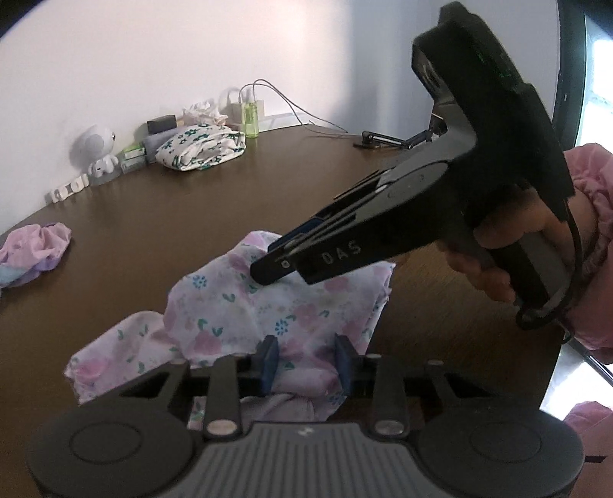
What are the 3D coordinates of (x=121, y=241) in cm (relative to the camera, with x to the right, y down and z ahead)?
(-23.2, -4.4, 30.0)

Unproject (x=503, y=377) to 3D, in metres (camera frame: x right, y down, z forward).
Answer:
(0.142, 0.073, 0.160)

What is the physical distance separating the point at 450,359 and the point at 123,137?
752mm

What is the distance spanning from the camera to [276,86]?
68.4 centimetres

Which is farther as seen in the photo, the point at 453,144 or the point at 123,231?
the point at 123,231

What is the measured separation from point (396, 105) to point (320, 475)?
1.261 metres

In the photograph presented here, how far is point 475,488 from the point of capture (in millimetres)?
35

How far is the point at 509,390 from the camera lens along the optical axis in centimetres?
15.2

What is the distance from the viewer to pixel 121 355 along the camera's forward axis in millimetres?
149

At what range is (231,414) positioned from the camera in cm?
6.5

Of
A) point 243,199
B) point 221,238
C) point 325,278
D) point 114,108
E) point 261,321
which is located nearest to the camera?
point 325,278

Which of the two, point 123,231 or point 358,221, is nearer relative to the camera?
point 358,221

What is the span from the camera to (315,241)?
0.134 meters

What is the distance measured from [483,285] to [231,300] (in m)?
0.154

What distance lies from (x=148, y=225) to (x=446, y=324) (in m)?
0.352

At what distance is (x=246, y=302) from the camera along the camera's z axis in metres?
0.171

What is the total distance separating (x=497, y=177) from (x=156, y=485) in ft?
0.437

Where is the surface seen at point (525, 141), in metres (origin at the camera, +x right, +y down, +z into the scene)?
(0.080, -0.049, 0.072)

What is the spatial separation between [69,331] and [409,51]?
1351 mm

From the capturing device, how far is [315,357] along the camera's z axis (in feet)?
0.514

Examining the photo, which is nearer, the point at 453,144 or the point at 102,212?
the point at 453,144

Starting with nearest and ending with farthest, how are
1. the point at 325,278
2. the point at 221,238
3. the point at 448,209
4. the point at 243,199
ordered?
the point at 448,209 → the point at 325,278 → the point at 221,238 → the point at 243,199

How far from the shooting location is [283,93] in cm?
71.0
